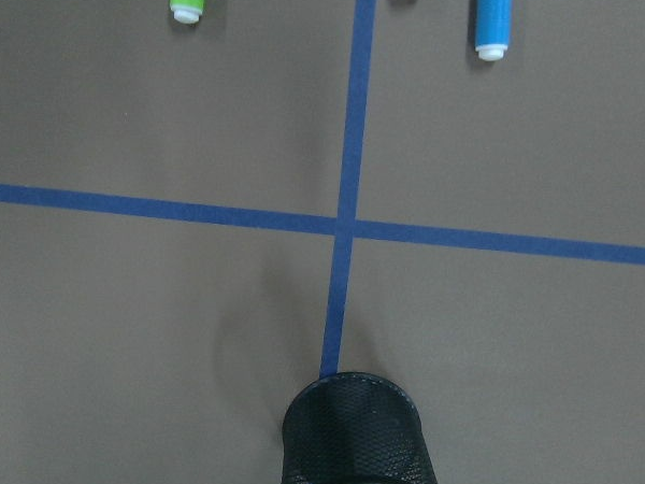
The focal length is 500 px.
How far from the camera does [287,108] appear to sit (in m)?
0.26

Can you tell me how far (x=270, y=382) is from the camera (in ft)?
0.96

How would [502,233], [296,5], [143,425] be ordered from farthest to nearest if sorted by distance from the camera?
[143,425] → [502,233] → [296,5]

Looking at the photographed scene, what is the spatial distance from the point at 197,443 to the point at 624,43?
321 mm

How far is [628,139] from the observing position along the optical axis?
0.858 ft

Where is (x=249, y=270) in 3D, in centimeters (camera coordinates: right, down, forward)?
(-4.0, 1.6, 27.6)

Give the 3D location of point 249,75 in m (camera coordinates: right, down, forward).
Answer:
(-0.037, -0.084, 0.253)

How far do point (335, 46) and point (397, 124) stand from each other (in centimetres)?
4.9

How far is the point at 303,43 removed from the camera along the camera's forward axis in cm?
25.0

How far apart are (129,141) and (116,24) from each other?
57 millimetres

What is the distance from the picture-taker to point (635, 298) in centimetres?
28.1

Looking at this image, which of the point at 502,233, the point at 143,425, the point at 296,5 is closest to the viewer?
the point at 296,5

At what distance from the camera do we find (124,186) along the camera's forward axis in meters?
0.27

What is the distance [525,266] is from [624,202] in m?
0.06

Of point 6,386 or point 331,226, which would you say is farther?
point 6,386

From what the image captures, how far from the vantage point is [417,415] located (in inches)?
11.39

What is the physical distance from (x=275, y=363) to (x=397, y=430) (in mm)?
78

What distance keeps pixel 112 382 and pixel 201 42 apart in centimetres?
19.7

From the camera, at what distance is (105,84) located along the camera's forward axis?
254 mm

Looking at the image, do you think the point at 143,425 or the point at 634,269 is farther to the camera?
the point at 143,425

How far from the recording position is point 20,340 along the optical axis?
0.935 feet

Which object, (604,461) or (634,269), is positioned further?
(604,461)

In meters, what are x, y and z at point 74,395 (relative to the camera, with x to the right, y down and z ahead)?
(-0.146, 0.090, 0.293)
